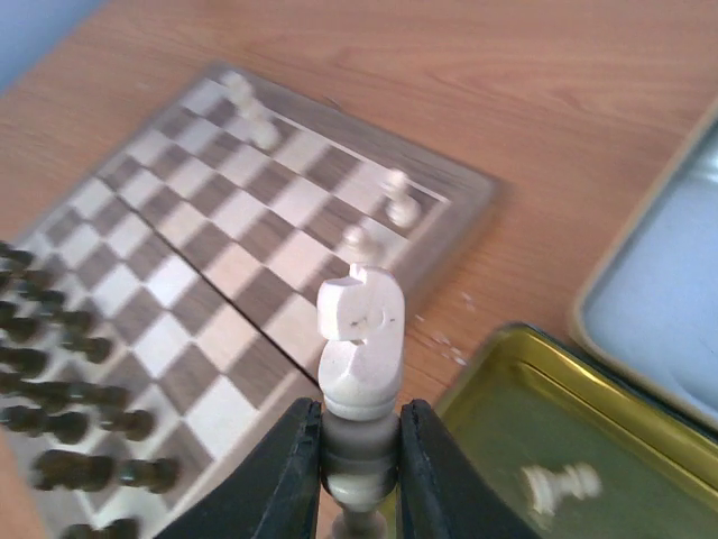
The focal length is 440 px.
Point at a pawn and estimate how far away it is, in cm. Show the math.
Pixel: (155, 476)
Edge pixels: (118, 475), (178, 475)
Apparent size = 178 - 118 = 60 px
Real size ≈ 2.8 cm
Depth = focal length * real size / apparent size = 440 * 2.8 / 60 = 20.5 cm
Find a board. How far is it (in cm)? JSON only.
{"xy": [198, 241], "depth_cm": 28.1}
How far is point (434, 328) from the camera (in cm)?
23.7
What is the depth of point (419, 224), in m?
0.242
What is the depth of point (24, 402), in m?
0.252
